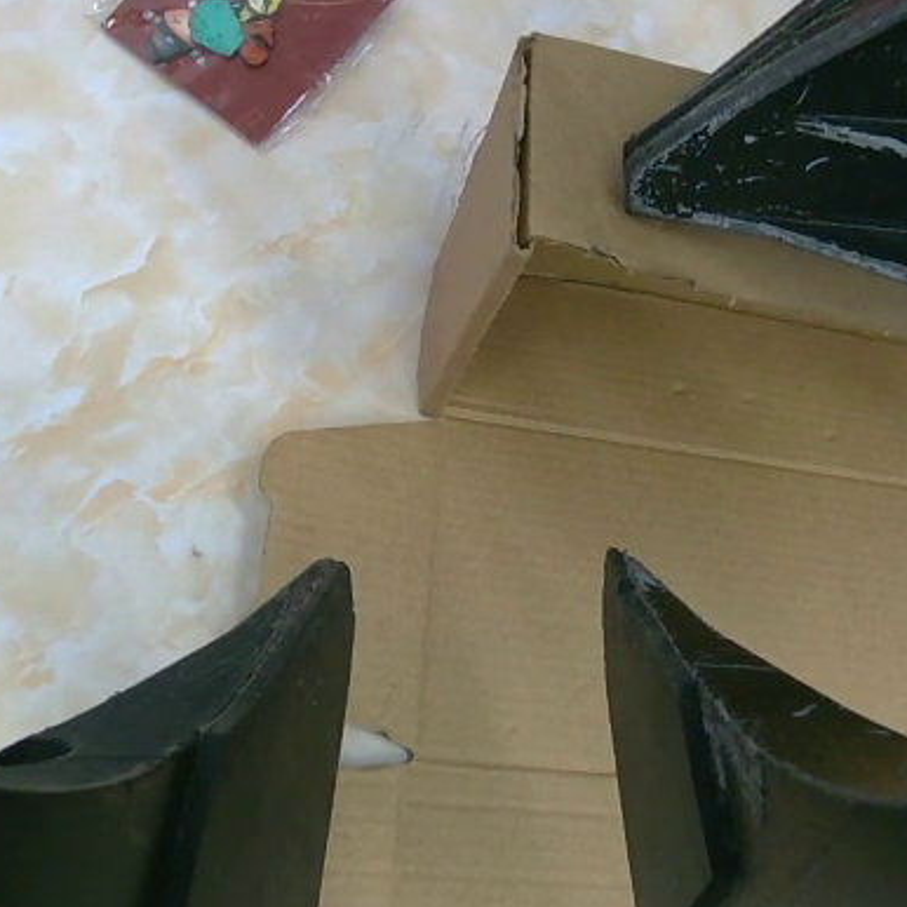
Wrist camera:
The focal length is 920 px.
Viewed in portrait after a clockwise quarter-turn, does the cardboard at <771, 419> lie toward the top or bottom? Answer in JSON.
=> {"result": "bottom"}
Would the dark-red card at <264, 1> survive a crop that discards the right half of the image? Answer in JSON.
=> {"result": "yes"}
